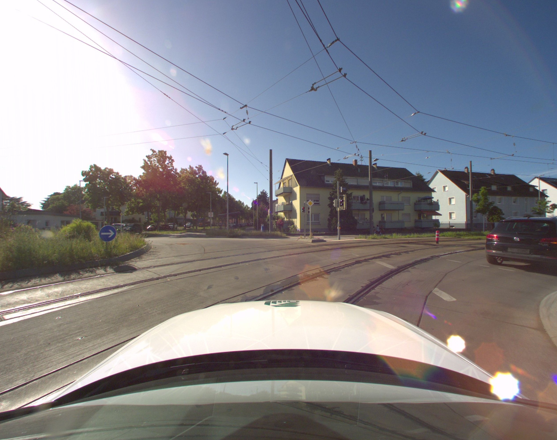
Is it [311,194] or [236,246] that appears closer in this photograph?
[236,246]

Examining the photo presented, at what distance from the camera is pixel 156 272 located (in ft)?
20.4

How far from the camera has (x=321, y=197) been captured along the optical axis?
3096 cm

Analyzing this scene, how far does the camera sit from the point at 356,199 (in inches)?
1418

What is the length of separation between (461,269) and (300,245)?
303 inches

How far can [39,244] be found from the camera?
698 centimetres

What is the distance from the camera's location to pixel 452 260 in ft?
26.7

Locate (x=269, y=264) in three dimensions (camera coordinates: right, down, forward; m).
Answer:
(-0.31, 1.52, 7.50)

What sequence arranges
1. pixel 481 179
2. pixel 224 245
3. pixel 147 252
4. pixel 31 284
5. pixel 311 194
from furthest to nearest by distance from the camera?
pixel 481 179 → pixel 311 194 → pixel 224 245 → pixel 147 252 → pixel 31 284

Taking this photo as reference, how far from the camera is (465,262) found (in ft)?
25.1

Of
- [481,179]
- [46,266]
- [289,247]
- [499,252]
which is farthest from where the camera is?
[481,179]

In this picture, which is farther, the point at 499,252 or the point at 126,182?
the point at 126,182

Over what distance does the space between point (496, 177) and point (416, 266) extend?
5830 cm

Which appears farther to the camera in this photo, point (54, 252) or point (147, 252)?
point (147, 252)

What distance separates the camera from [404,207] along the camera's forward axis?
3326cm

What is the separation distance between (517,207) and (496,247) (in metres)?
53.7

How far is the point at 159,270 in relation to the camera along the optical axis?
6.40 m

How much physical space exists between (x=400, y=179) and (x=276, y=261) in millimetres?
34530

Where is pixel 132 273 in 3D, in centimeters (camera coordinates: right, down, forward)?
(-410, 147, 605)

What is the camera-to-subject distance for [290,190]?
33021 mm

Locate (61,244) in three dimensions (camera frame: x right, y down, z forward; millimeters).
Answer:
(-6723, 741, 6681)

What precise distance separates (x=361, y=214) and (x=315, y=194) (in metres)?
8.27

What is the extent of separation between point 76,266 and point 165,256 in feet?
8.59
